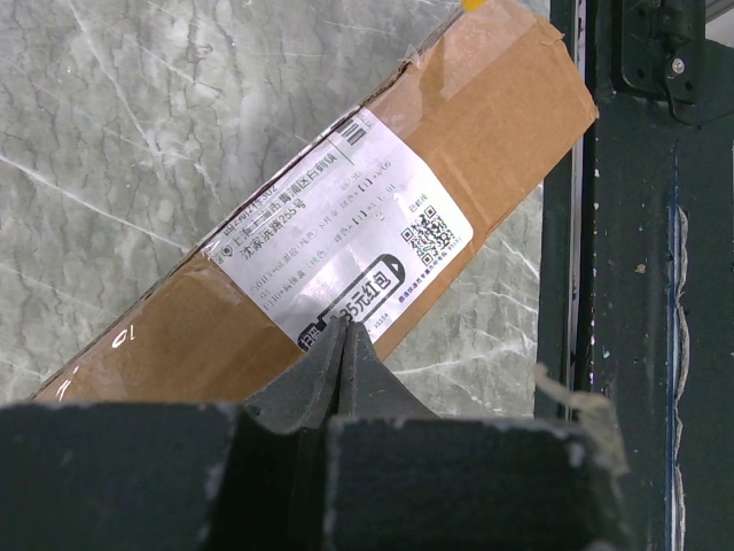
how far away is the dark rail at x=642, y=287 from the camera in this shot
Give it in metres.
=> About 0.283 m
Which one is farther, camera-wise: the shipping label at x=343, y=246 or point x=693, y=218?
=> Point x=693, y=218
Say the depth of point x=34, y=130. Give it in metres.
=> About 0.193 m
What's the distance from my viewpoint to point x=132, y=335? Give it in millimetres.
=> About 136 mm
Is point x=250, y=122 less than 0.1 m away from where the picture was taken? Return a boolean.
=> False
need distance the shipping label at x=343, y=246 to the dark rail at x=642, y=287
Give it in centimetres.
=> About 22.7 cm
